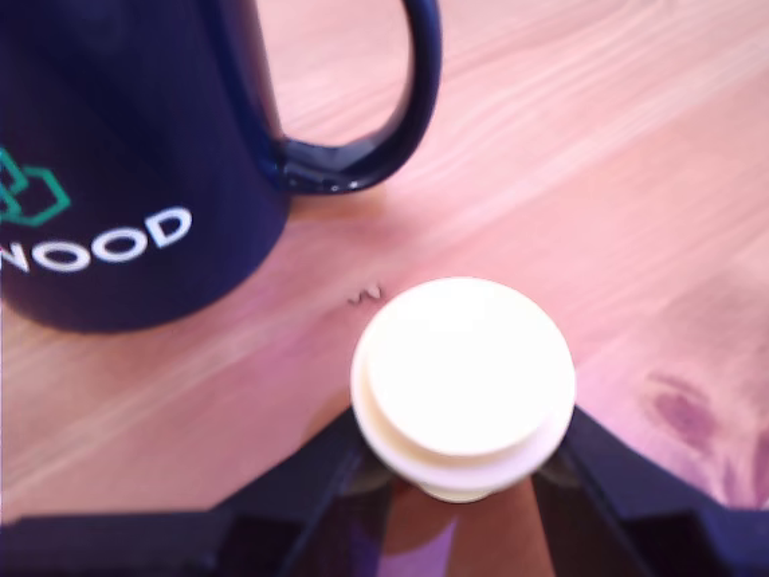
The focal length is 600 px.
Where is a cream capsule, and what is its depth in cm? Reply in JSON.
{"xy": [463, 384], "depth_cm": 9.8}
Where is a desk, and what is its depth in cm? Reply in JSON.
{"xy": [699, 133], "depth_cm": 19.2}
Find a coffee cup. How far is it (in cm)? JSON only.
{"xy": [122, 133], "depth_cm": 9.9}
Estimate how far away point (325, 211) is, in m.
0.167
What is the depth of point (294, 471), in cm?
8.8
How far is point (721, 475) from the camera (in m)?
0.134
